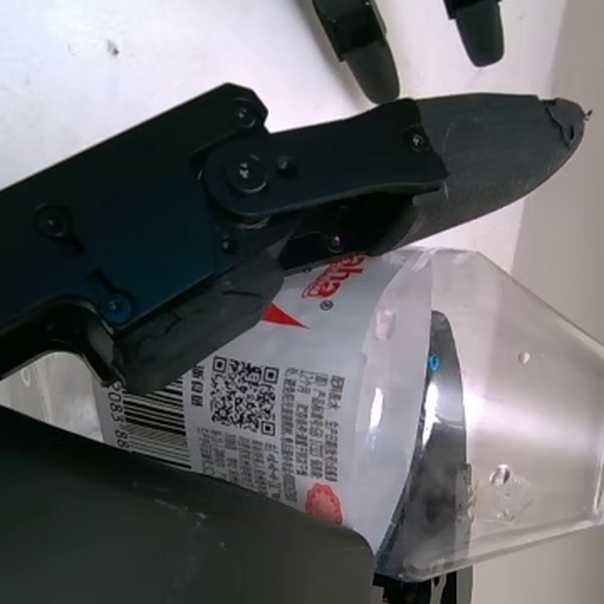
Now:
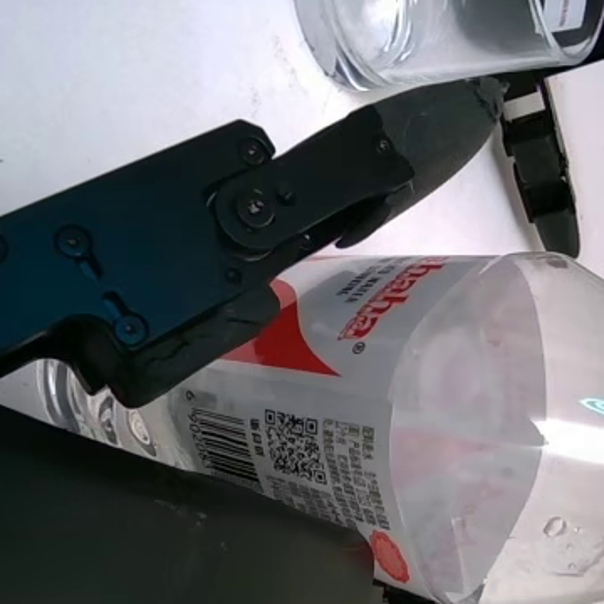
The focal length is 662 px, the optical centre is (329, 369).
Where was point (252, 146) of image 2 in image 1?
on the gripper
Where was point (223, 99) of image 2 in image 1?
out of view
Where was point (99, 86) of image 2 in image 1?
out of view
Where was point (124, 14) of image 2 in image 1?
out of view
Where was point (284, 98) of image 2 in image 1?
out of view
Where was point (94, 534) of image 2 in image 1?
on the gripper
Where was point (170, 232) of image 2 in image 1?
moved
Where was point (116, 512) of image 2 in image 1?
on the gripper
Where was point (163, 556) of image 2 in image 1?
on the gripper
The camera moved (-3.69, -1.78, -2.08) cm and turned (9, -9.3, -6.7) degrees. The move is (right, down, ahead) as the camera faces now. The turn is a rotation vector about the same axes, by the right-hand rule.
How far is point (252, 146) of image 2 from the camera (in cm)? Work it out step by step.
Same point in image 1: it moves with the camera, so can't triangulate
Depth ~ 8.3 cm
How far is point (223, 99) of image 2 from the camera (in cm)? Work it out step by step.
Same point in image 1: out of view, so can't triangulate
Depth ~ 21.5 cm
